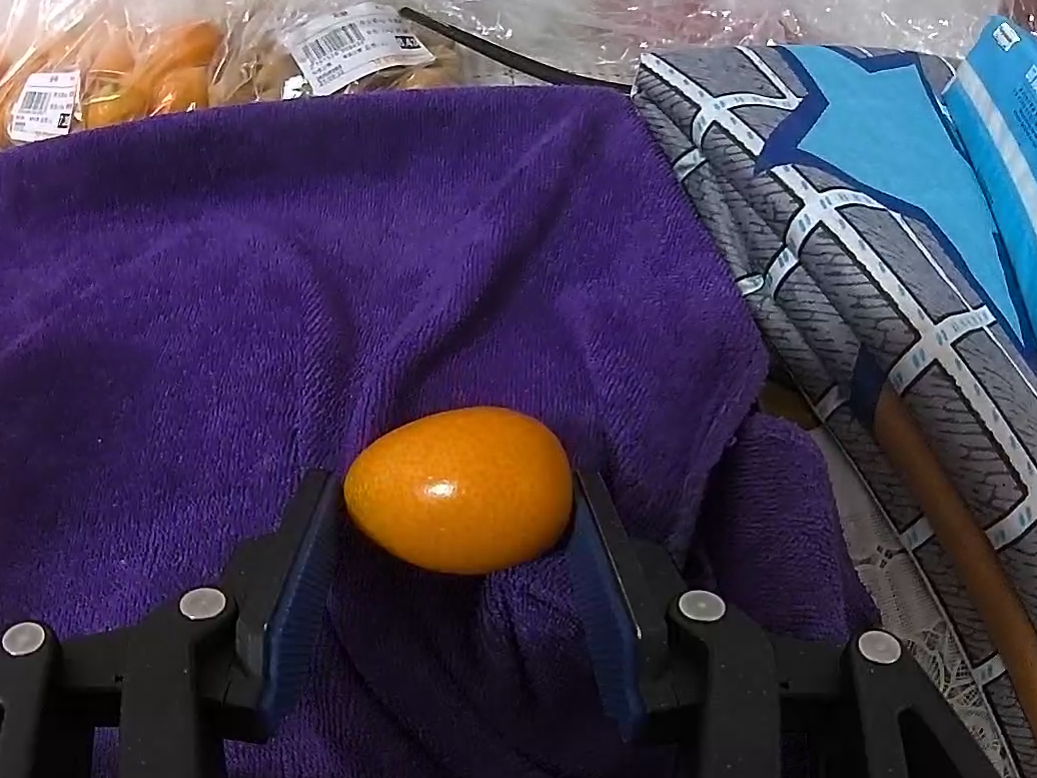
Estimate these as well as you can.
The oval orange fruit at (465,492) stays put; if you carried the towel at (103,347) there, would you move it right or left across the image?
right

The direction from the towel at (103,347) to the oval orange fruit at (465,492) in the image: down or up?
down

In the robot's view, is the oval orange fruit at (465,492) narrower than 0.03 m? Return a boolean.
false

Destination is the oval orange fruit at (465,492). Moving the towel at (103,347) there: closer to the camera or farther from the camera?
closer

